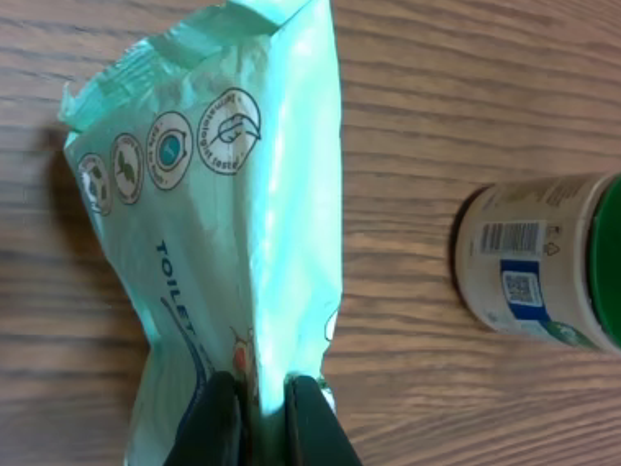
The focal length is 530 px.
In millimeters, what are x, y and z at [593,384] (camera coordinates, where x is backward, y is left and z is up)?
(-287, -147, -78)

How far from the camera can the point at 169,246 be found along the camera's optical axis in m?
0.101

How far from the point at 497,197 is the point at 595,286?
0.057 meters

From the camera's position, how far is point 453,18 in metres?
0.241

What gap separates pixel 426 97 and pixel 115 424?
0.175m

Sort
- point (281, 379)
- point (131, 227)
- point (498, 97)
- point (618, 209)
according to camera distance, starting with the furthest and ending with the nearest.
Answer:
point (498, 97) > point (618, 209) > point (131, 227) > point (281, 379)

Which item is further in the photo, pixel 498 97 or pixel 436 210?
pixel 498 97

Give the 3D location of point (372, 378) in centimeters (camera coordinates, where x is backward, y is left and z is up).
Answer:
(-21.2, -2.4, -5.6)

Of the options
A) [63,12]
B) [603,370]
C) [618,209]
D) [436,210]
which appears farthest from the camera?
[603,370]

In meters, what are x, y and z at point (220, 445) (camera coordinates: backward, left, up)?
(-0.069, 0.012, -0.027)

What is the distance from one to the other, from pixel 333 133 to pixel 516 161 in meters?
0.186

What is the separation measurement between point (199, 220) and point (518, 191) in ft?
0.554

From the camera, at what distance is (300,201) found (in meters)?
0.093

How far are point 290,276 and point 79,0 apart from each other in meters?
0.122

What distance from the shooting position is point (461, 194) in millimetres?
240

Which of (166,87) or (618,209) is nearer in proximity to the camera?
(166,87)

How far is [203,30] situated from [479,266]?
0.165 meters

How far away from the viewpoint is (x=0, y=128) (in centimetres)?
14.5

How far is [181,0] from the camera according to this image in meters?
0.173

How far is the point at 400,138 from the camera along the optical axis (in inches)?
8.76

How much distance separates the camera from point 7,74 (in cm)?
14.6

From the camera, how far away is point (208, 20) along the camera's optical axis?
0.318 feet

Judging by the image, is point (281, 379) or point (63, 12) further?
point (63, 12)
